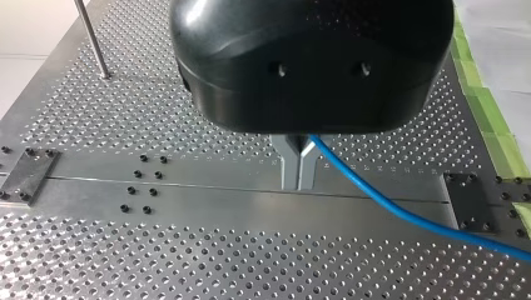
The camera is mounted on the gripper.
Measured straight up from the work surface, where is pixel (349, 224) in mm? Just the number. 0
